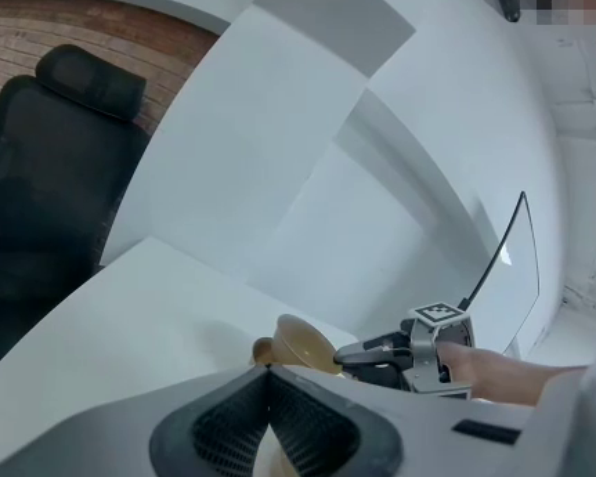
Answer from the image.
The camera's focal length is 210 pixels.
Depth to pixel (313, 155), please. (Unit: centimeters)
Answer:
56.4 cm
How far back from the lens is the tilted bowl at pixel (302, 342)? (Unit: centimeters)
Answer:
31.3 cm
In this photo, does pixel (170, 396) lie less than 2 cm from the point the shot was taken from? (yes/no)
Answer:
No
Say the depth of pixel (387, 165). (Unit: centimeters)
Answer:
84.0 cm
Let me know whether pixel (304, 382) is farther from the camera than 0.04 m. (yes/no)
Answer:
Yes
